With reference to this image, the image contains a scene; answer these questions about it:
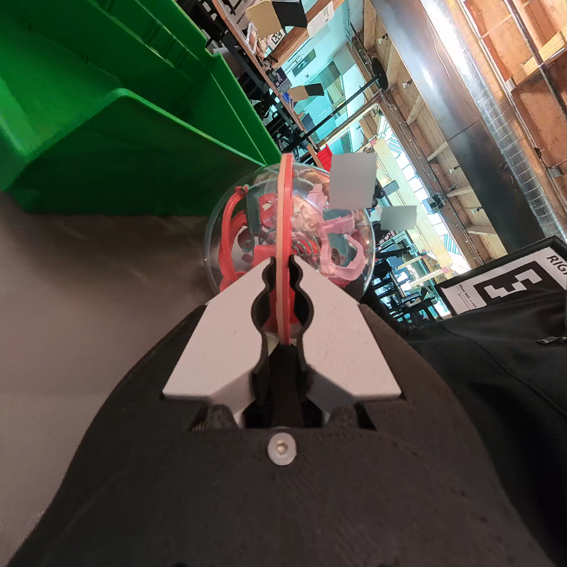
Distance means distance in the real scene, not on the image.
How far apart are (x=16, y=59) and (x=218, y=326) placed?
27.7 cm

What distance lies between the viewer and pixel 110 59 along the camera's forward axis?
0.26 metres

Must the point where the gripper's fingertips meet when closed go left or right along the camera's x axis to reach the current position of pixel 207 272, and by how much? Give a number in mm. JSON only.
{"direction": "left", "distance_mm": 58}

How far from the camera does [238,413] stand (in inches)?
2.88

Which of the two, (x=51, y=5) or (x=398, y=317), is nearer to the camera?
(x=51, y=5)

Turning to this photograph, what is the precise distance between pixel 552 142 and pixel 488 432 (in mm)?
4793

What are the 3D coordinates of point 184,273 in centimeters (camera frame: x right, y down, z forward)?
(-9.1, -0.9, 22.0)

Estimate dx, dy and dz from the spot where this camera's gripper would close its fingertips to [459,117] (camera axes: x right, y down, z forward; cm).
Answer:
(257.3, -241.5, 332.3)

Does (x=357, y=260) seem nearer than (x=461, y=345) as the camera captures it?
Yes

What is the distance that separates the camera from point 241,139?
35.2 centimetres

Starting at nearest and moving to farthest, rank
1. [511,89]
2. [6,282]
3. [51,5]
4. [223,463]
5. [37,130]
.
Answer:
[223,463]
[6,282]
[37,130]
[51,5]
[511,89]

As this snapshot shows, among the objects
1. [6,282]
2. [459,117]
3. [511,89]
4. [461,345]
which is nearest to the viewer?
[6,282]

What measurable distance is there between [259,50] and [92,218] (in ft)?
11.79

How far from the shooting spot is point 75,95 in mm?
213

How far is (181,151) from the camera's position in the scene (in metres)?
0.15

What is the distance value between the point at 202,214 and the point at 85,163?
16.5cm

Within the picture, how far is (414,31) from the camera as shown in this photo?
11.073 feet

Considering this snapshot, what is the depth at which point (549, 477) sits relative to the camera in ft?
0.55

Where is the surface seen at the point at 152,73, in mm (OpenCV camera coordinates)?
(-164, -263, 297)

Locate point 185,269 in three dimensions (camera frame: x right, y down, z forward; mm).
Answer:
(-92, -13, 223)

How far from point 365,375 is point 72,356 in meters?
0.15

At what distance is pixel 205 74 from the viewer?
13.50 inches

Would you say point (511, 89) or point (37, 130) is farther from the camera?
point (511, 89)

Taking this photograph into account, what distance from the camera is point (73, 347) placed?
0.415ft

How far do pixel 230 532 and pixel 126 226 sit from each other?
0.21 m

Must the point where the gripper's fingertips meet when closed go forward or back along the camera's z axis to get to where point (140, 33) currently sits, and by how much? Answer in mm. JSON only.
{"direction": "forward", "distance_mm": 106}

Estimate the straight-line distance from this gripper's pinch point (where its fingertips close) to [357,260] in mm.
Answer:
53
